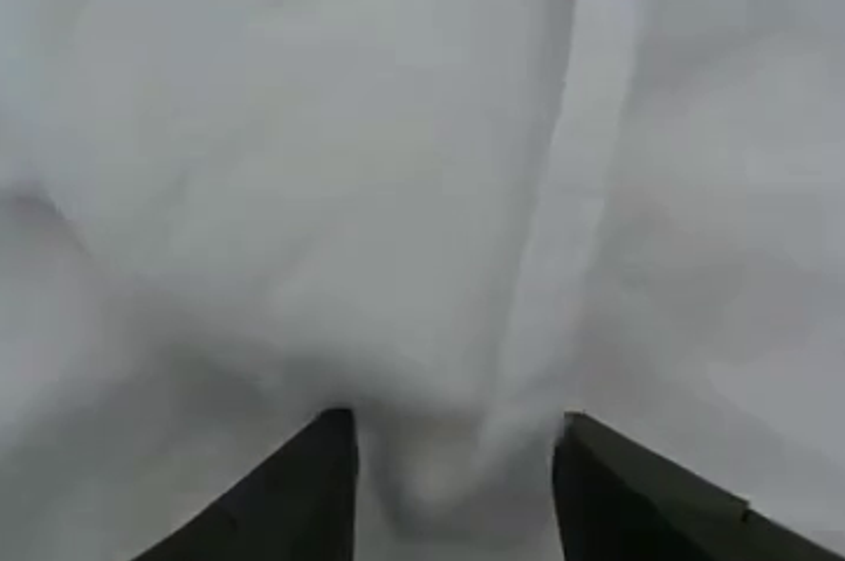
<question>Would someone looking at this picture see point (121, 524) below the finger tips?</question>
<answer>yes</answer>
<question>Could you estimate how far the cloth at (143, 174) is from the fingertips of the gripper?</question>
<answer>about 7.0 centimetres</answer>
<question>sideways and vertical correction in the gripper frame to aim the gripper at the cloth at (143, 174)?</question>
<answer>5.3 centimetres to the left, 3.6 centimetres up</answer>
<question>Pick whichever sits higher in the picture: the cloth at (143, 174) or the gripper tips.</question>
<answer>the cloth at (143, 174)</answer>
